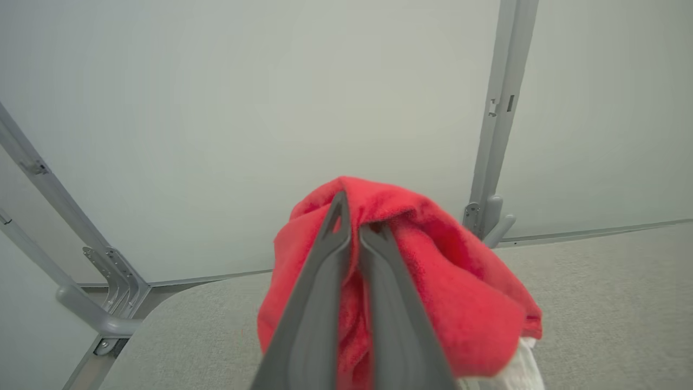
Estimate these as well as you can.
front-most of pixel (x=492, y=124), pixel (x=620, y=220): pixel (x=492, y=124)
sensor-to-pixel (x=611, y=210) distance: 68.4 cm
Euclidean pixel (x=492, y=124)–pixel (x=87, y=157): 88.8 cm
pixel (x=138, y=73) z-depth: 47.7 cm
closer to viewer pixel (x=348, y=91) vs pixel (x=230, y=286): pixel (x=230, y=286)
pixel (x=87, y=157) camera depth: 56.9 cm
